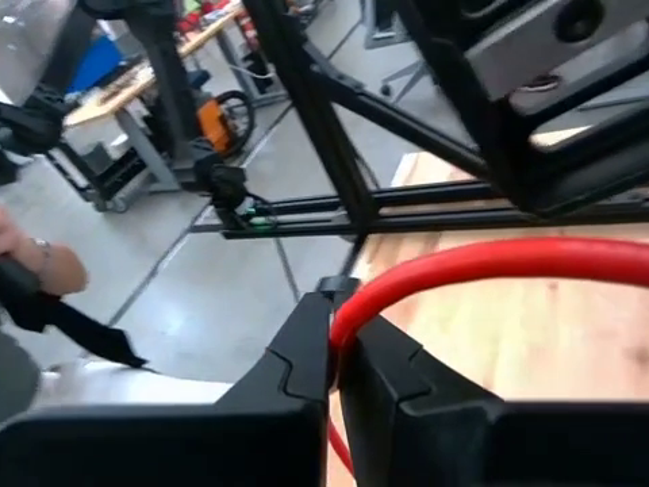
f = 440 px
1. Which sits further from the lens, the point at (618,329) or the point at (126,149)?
Of the point at (126,149) and the point at (618,329), the more remote from the camera is the point at (126,149).
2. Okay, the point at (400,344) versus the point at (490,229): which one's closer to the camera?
Looking at the point at (400,344) and the point at (490,229), what sits nearer the lens is the point at (400,344).
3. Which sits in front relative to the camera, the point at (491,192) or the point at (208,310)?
Out of the point at (491,192) and the point at (208,310), closest to the camera is the point at (491,192).
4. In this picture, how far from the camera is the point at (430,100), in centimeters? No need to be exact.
The estimated depth of the point at (430,100) from the camera is 263 cm.
